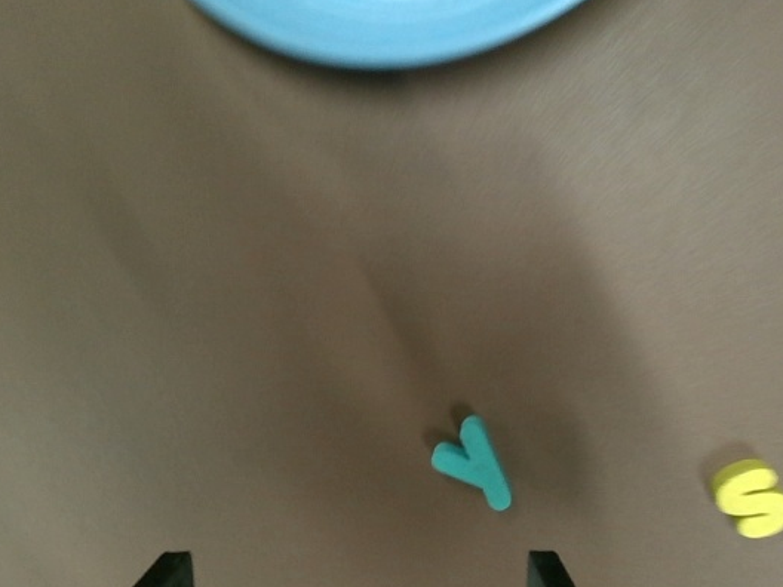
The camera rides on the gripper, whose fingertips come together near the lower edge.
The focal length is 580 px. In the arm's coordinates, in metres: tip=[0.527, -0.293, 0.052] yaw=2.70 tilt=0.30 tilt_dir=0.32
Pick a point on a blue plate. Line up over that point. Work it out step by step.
Blue plate: pixel (338, 25)
Spot straight below the gripper: (404, 467)
Offset right in the image ≈ -0.015 m
Offset up in the image ≈ 0.149 m
Image right, in the arm's axes = (cos(yaw), sin(yaw)) = (cos(2.70), sin(2.70)) = (-0.904, 0.427)
Image up, in the arm's axes = (-sin(yaw), cos(yaw)) = (-0.427, -0.904)
Move = offset right * image right + offset up * image up = -0.015 * (-0.904, 0.427) + 0.149 * (-0.427, -0.904) = (-0.050, -0.141) m
New position = tip + move = (0.527, -0.293) + (-0.050, -0.141) = (0.477, -0.434) m
Length of the move = sqrt((-0.050)^2 + (-0.141)^2) = 0.150 m
Lined up before the move (within 0.02 m)? 0.150 >= 0.02, so no
